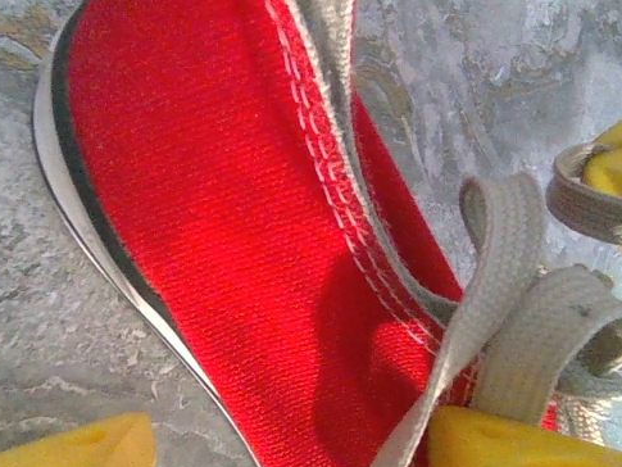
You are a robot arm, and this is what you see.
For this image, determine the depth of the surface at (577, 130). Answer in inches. ~9.5 in
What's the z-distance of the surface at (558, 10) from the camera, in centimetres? ~24.3 cm
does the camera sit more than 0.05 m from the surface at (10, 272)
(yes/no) Yes
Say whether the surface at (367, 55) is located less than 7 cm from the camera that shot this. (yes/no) No
